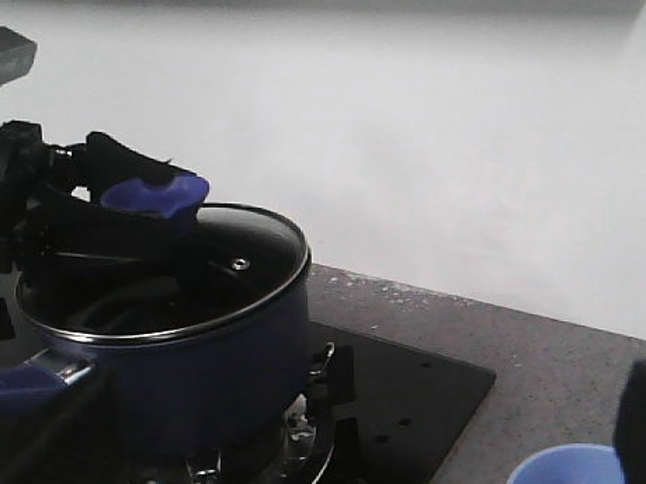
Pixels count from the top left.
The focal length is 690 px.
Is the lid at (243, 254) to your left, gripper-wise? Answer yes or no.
Yes
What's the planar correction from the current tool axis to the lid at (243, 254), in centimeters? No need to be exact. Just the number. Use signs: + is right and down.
[-8, 9]
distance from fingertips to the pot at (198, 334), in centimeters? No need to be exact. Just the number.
25
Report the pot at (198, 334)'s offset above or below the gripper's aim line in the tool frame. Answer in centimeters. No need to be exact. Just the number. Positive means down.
10
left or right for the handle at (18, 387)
left
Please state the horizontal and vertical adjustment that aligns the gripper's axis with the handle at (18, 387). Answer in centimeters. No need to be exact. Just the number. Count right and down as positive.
[-17, 11]
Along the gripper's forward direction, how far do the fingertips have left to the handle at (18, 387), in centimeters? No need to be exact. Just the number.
19
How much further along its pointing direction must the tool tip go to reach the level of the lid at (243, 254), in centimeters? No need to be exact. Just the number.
29
